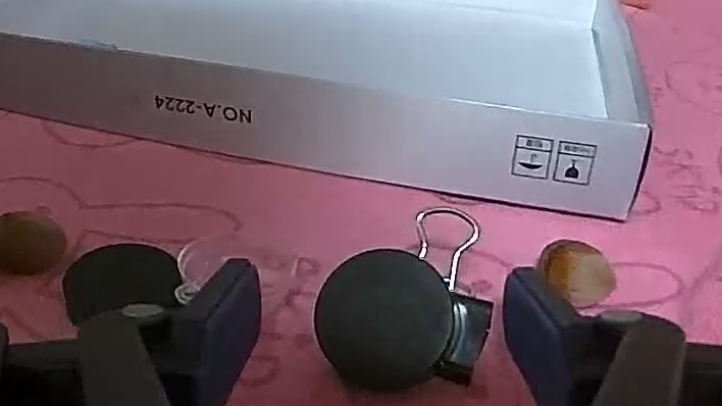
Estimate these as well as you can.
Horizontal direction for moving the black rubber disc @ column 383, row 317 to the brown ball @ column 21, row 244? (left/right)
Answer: left
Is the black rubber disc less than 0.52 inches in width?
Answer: no
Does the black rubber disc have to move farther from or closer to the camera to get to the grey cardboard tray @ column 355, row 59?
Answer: farther
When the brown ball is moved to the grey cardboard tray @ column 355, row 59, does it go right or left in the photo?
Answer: right
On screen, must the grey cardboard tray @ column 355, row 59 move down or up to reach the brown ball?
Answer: down
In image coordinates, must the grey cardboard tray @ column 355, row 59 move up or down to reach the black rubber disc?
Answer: down
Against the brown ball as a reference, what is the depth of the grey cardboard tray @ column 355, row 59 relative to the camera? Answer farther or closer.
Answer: farther
